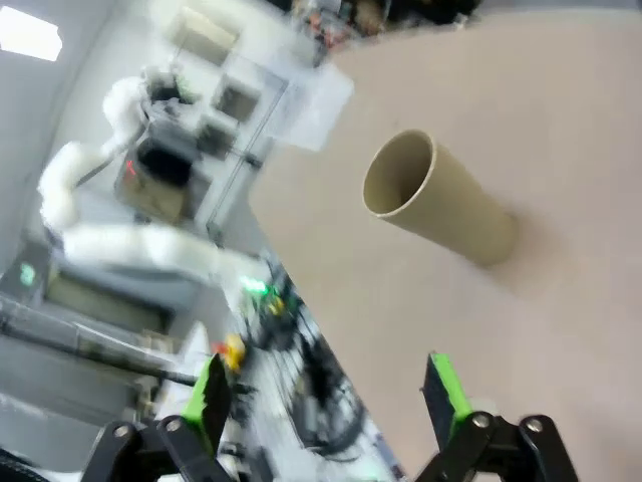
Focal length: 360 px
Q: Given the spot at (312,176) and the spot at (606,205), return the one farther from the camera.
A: the spot at (312,176)
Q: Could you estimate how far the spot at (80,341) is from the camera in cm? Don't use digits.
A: three hundred two centimetres
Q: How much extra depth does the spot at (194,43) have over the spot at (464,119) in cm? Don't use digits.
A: two hundred seventy-four centimetres
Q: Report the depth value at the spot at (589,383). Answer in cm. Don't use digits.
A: twenty-four centimetres
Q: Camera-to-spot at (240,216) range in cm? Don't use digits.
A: three hundred eighty-two centimetres
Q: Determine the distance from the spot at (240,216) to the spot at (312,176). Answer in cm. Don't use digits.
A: three hundred fifteen centimetres
